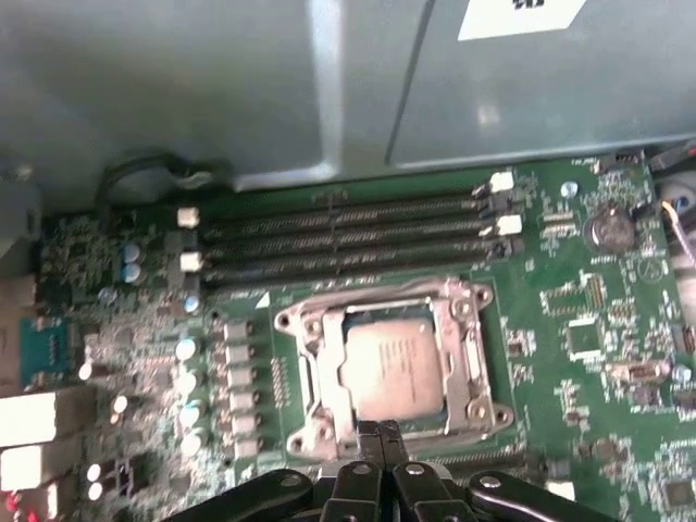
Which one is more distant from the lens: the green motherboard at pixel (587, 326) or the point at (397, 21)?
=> The green motherboard at pixel (587, 326)
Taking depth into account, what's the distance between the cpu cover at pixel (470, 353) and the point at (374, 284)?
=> 5.4 centimetres
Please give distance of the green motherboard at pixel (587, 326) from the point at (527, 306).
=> 3.0 centimetres
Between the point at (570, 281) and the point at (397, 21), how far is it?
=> 15.4 centimetres
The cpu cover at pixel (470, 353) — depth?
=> 19.4 centimetres
